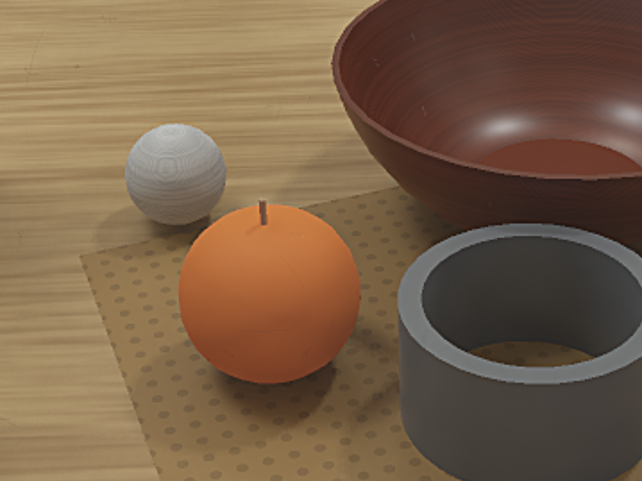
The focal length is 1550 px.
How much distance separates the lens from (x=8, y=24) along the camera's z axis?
33.02 inches

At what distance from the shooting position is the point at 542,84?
0.72 metres

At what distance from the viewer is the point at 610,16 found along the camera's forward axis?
712mm

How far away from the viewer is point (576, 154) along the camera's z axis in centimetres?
69.1

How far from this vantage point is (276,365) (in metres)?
0.55
